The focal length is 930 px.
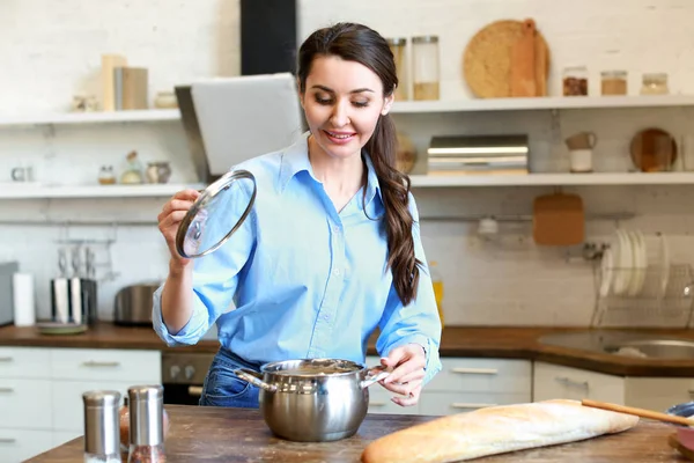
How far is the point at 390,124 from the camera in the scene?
222cm

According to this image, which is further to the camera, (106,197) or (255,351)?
(106,197)

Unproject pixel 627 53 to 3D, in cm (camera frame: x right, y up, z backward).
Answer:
(123, 78, -404)

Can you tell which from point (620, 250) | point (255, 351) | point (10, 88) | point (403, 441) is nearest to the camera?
point (403, 441)

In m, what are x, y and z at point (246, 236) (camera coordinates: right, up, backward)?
(-0.22, -0.01, -2.00)

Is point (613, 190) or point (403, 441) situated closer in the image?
point (403, 441)

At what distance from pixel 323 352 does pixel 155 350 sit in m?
1.87

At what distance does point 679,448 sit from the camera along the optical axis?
167cm

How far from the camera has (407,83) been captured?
13.3 feet

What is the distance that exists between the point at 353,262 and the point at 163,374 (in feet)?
6.31

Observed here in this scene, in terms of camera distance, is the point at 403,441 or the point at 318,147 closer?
the point at 403,441

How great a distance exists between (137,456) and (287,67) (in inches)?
106

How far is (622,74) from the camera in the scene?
3895mm

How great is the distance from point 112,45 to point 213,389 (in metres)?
2.82

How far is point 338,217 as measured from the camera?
207 cm

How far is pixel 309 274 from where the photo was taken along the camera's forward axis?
2025 millimetres

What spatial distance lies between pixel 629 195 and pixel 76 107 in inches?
101

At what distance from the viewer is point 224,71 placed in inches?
171

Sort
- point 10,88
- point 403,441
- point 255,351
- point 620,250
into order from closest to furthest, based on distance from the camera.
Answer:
point 403,441
point 255,351
point 620,250
point 10,88

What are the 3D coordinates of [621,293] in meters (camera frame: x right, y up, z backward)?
(1.18, -0.27, -3.97)

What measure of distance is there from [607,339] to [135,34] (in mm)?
2583

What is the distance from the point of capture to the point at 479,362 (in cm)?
356

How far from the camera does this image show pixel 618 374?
3215 millimetres
